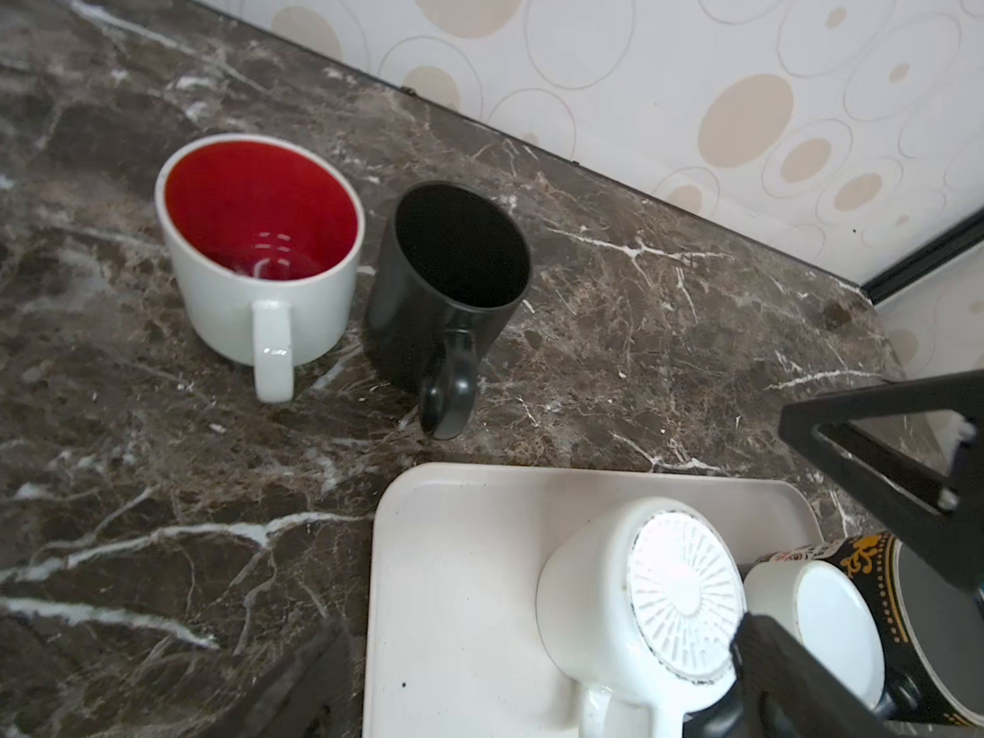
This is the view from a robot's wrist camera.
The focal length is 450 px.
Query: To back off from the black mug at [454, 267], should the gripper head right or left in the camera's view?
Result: Right
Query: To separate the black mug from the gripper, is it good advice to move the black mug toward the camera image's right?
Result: No
